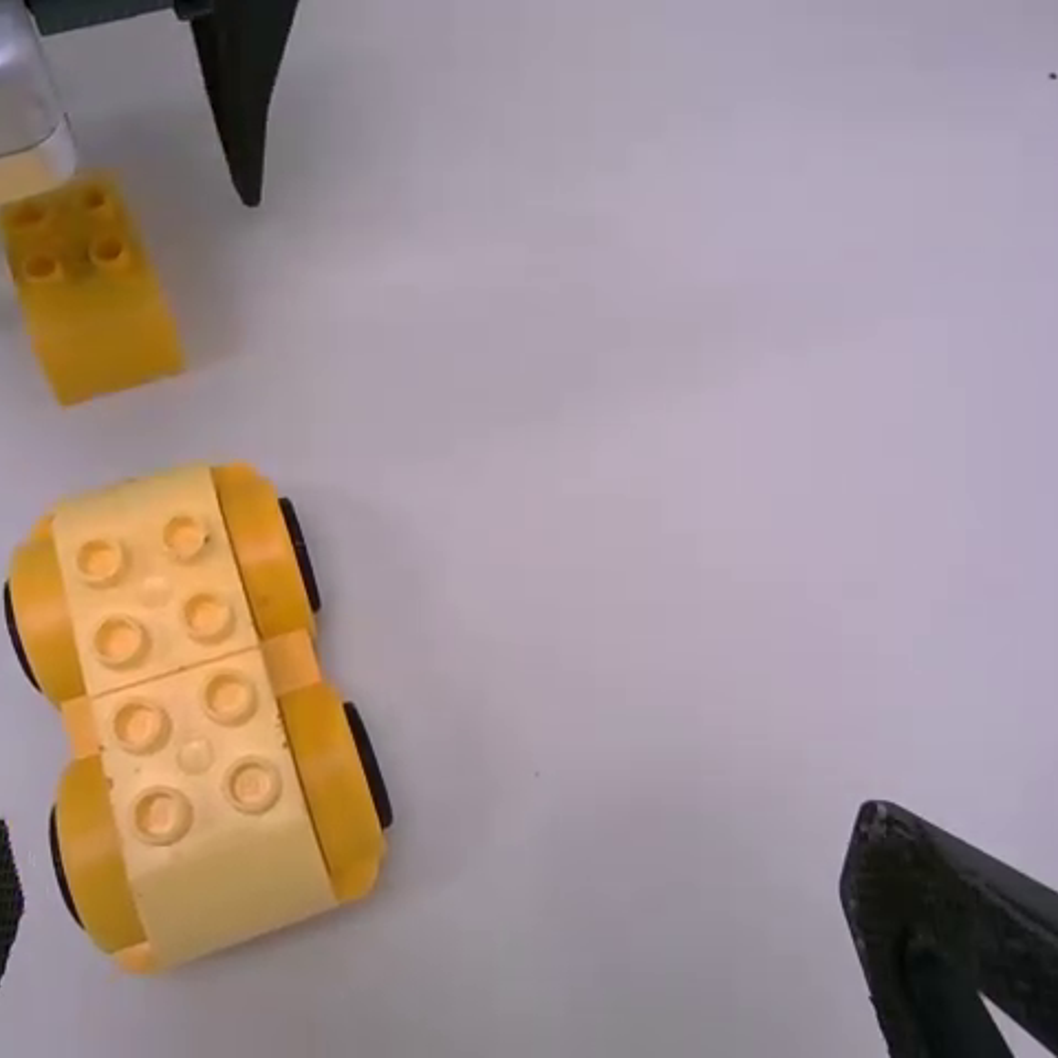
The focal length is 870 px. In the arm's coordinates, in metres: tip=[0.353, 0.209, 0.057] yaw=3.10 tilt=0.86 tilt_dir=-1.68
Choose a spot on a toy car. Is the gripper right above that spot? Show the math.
Toy car: pixel (234, 834)
Going straight down, the gripper lands at: (392, 880)
Offset right in the picture ~ -0.028 m
Offset up in the picture ~ 0.006 m
Picture right, in the arm's axes = (cos(yaw), sin(yaw)) = (cos(3.10), sin(3.10)) = (-0.999, 0.042)
Picture up, in the arm's axes = (-sin(yaw), cos(yaw)) = (-0.042, -0.999)
Move = offset right * picture right + offset up * picture up = -0.028 * (-0.999, 0.042) + 0.006 * (-0.042, -0.999) = (0.028, -0.007) m
Goal = tip + move = (0.353, 0.209) + (0.028, -0.007) = (0.381, 0.202) m
Length of the move = sqrt(0.028**2 + (-0.007)**2) = 0.029 m
Lined up (within 0.02 m)? 0.029 >= 0.02, so no
